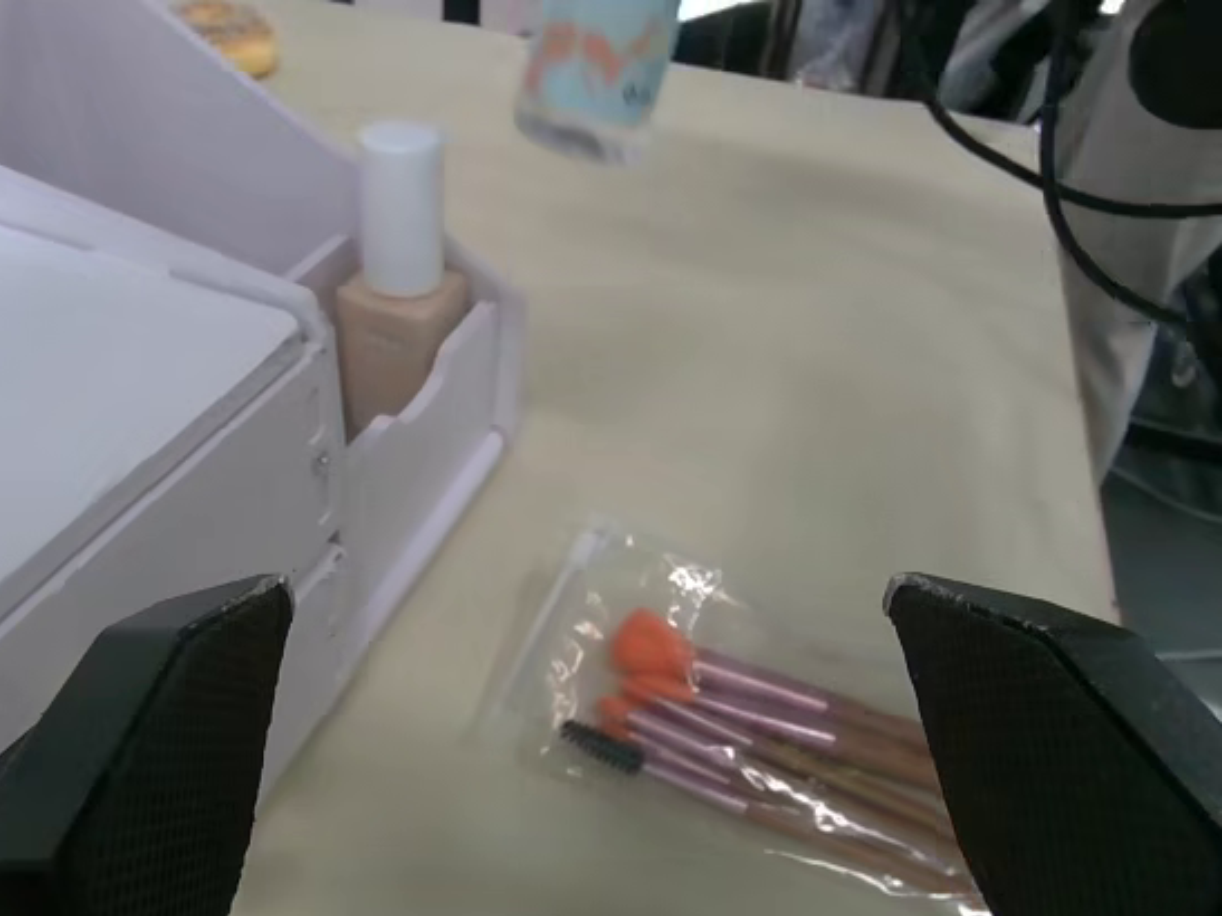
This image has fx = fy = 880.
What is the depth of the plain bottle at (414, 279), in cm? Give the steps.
Physical size ≈ 3.4 cm
Edges: (354, 279), (465, 279)
Size in pixels = 465 − 354 = 111 px
Distance from the camera = focal length × physical size ÷ size in pixels = 880 × 3.4 ÷ 111 = 27.0 cm
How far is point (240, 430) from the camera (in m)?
0.151
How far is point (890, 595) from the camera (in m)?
0.105
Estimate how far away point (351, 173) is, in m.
0.258
